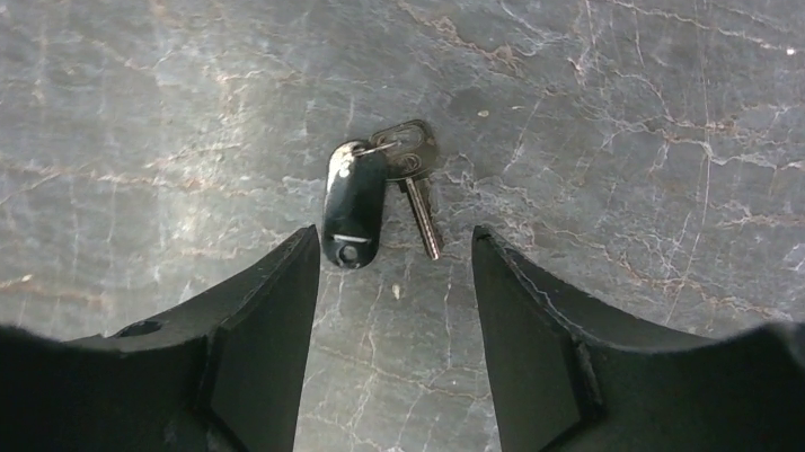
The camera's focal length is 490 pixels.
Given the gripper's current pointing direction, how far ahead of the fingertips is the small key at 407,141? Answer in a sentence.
Moving straight along its axis, the tool tip reaches the level of the small key at 407,141 after 4.2 centimetres.
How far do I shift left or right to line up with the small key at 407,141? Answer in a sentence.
The left/right gap between the gripper fingers and the small key at 407,141 measures 0.4 centimetres right.
